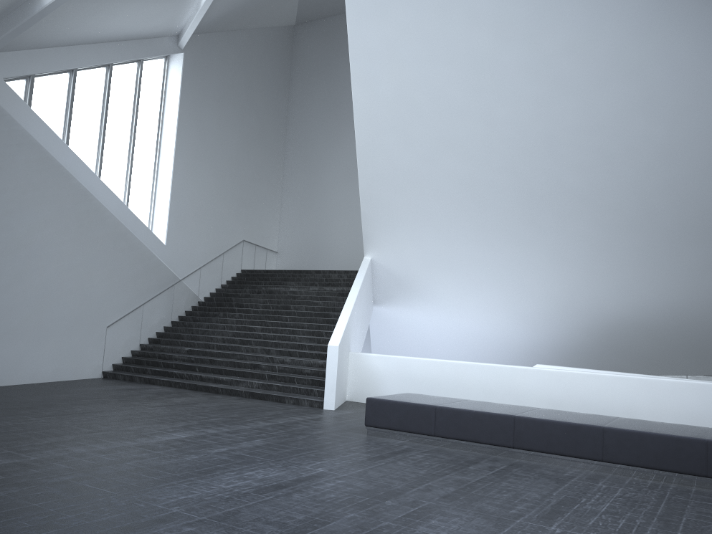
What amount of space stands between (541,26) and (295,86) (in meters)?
18.1

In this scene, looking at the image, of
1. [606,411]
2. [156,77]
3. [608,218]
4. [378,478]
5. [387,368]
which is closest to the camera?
[378,478]

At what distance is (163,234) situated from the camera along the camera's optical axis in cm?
1864

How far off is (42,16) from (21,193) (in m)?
3.86

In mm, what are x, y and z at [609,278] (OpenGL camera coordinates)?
(5537, -251, -13896)

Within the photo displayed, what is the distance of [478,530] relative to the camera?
523 centimetres

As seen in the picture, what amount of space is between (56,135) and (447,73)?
28.4 ft

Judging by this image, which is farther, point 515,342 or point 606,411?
point 515,342

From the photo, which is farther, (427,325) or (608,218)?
(427,325)

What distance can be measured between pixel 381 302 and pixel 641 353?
773 cm

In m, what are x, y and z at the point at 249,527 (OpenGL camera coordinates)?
(-0.83, -2.02, -4.95)

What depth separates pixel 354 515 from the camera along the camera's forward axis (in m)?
5.46

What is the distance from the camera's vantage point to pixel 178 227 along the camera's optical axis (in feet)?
63.2

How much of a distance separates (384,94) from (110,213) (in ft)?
24.9

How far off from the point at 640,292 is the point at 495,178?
13.0 feet

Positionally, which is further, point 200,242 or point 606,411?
point 200,242

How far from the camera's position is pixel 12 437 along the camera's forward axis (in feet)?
25.6

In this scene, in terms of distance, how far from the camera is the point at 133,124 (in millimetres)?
17735

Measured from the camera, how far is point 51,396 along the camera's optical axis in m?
11.9

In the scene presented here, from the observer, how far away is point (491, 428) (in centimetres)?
874

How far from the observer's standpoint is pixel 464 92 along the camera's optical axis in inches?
494

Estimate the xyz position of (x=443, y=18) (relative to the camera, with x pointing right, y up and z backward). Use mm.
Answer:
(1605, 4566, -11652)

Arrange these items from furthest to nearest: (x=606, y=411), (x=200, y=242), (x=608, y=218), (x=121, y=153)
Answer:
(x=200, y=242)
(x=121, y=153)
(x=608, y=218)
(x=606, y=411)
